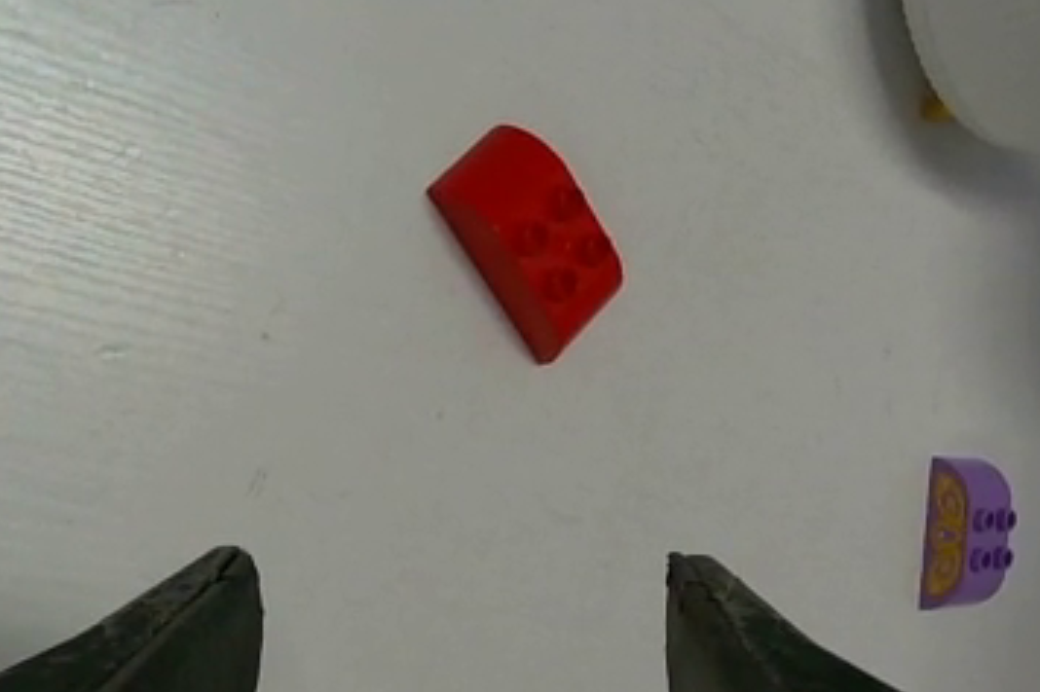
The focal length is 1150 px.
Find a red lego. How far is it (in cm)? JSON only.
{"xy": [527, 240], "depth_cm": 31.0}
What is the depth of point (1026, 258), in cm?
50.3
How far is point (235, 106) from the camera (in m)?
0.280
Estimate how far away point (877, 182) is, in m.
0.435
